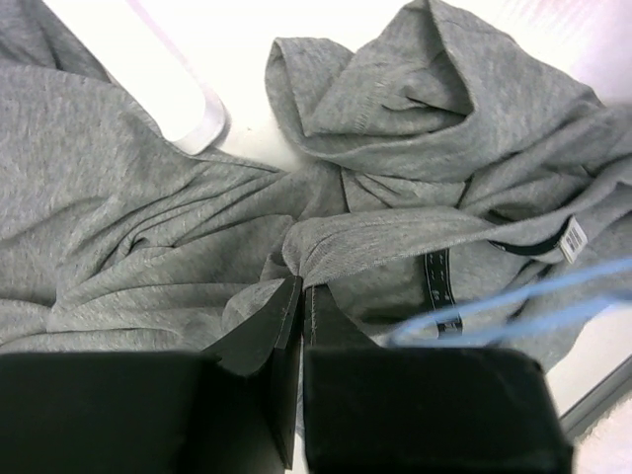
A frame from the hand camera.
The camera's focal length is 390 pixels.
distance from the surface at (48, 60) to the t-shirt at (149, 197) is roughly 8 centimetres
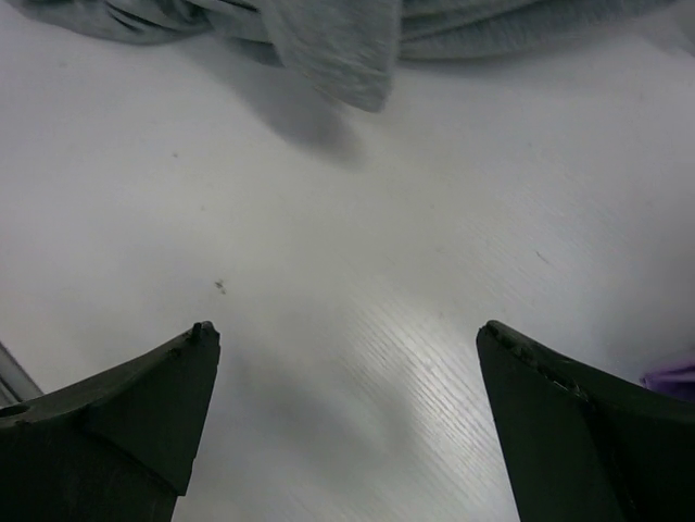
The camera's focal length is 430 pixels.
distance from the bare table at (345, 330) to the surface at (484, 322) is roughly 9 centimetres
